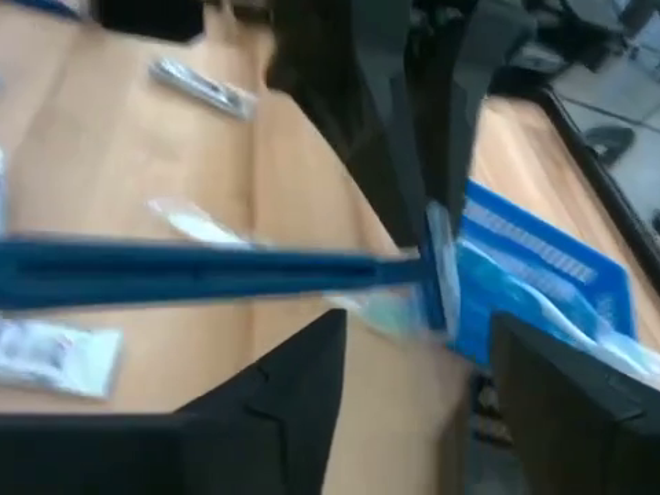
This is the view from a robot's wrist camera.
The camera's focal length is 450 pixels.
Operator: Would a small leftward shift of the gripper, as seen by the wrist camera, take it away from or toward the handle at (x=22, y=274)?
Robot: toward
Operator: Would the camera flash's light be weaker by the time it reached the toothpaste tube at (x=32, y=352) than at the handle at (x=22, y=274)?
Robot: yes
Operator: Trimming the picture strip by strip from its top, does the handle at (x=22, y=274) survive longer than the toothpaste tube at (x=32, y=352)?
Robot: no
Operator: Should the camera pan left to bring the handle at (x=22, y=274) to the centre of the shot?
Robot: yes
